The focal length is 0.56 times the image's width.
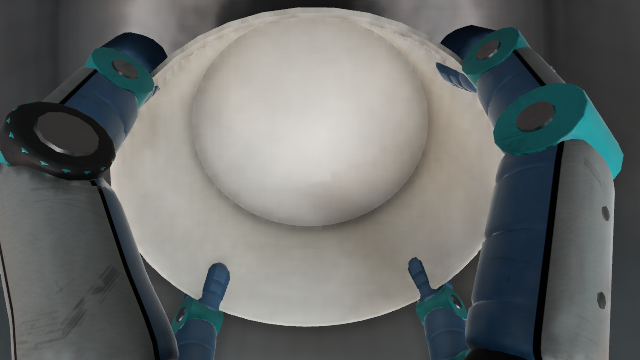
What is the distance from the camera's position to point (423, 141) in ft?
0.510

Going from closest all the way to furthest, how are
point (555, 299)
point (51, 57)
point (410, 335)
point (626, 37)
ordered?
point (555, 299) → point (626, 37) → point (51, 57) → point (410, 335)

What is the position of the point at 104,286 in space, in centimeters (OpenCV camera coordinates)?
(-2.7, 1.3, 4.6)

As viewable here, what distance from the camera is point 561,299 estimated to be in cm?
4.3

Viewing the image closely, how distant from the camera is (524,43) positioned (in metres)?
0.077

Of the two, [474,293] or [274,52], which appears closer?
[474,293]

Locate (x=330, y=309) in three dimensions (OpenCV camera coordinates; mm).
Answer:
(4, 54, 151)

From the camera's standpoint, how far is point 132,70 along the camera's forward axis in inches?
3.18

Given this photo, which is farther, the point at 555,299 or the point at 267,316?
the point at 267,316

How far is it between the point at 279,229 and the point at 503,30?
0.416ft

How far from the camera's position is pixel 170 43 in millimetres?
153

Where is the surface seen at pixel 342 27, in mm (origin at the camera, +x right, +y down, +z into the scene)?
(8, -53, 127)

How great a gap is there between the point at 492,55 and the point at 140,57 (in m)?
0.080

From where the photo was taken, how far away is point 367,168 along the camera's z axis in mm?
163

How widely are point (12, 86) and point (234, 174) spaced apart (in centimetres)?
8.1

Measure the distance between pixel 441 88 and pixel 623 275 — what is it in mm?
89

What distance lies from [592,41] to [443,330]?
4.29 inches

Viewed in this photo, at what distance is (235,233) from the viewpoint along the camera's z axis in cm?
16.2

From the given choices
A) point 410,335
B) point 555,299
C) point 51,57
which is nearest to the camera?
point 555,299

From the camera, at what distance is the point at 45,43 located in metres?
0.130

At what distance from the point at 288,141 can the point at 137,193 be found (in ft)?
0.203

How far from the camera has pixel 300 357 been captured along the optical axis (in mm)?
185

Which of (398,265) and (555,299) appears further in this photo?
(398,265)
